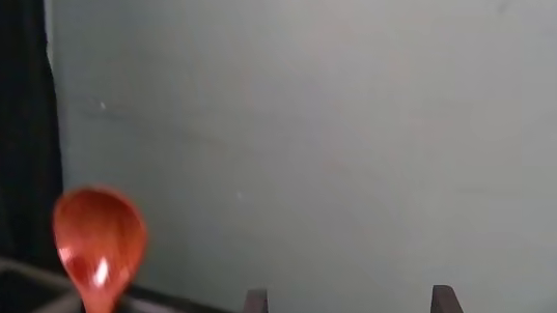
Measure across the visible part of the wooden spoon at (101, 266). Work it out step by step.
Real span ~ 4.7 cm
Edges: (71, 277), (143, 253)
Apparent span = sqrt((143 - 71)**2 + (277 - 253)**2) = 76 px
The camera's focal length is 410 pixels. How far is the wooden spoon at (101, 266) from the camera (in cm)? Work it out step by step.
Distance = focal length * real span / apparent span = 410 * 4.7 / 76 = 25.4 cm
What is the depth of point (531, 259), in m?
0.717
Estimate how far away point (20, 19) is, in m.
0.778
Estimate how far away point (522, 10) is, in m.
0.631
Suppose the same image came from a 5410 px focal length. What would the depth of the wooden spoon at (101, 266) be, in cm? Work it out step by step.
Distance = focal length * real span / apparent span = 5410 * 4.7 / 76 = 334.6 cm
